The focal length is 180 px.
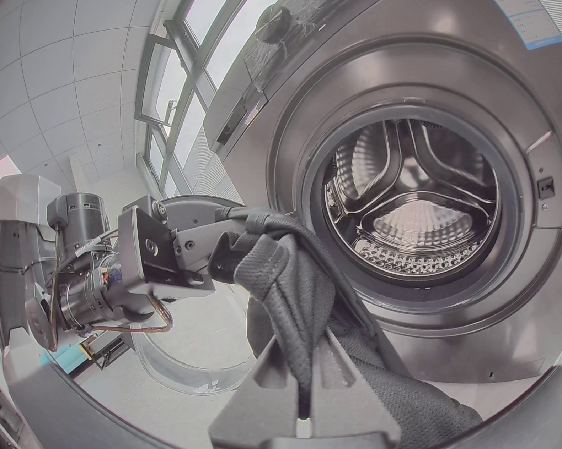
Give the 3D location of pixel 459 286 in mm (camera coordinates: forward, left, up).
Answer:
(196, -267, -98)

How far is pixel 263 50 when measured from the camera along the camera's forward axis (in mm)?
203

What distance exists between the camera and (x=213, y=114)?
13.73 inches

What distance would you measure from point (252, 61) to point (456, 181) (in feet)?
1.643

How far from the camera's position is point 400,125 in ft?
1.178

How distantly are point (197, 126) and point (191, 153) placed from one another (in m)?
0.436

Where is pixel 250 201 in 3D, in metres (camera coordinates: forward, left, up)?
(0.407, 0.069, 0.051)

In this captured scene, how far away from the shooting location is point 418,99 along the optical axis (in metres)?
0.133

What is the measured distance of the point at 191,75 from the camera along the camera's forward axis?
1.293 metres

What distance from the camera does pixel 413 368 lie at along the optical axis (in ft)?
1.009

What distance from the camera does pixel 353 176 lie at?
0.527 metres

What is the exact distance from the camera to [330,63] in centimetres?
16.8

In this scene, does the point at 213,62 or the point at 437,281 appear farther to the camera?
the point at 213,62

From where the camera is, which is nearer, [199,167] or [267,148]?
[267,148]

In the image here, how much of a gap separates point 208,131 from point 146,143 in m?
3.946

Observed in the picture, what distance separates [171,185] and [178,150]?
901mm

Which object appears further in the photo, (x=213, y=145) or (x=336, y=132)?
(x=213, y=145)

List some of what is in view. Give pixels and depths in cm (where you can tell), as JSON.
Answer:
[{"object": "door", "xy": [191, 360], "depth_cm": 34.2}, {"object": "dark garment", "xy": [300, 289]}, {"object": "drum", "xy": [412, 203], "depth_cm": 42.9}]
